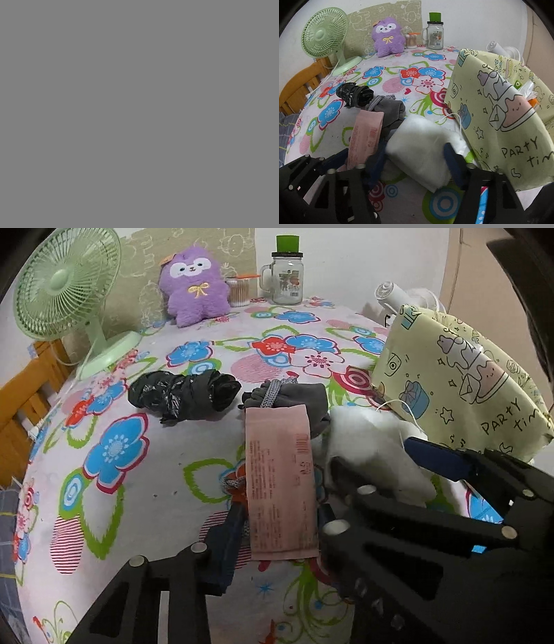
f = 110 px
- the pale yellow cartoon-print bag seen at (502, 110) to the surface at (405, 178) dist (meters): 0.12
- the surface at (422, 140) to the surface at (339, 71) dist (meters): 0.46
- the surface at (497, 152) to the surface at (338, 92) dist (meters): 0.28
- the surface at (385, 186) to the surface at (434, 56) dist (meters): 0.39
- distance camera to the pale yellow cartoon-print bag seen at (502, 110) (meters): 0.06
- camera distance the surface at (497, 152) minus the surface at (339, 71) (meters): -0.26
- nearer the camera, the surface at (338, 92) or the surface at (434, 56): surface at (338, 92)
